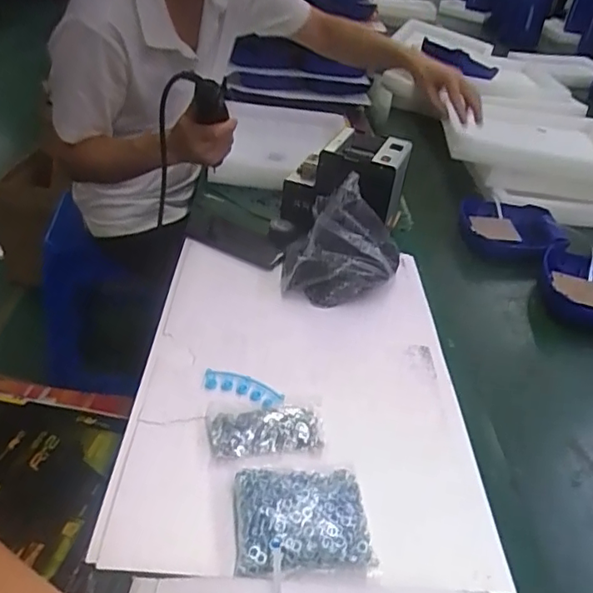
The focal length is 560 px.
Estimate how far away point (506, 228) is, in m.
1.013
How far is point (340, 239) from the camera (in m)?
0.783
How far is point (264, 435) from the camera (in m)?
0.594
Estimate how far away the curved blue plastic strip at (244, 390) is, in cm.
66.2
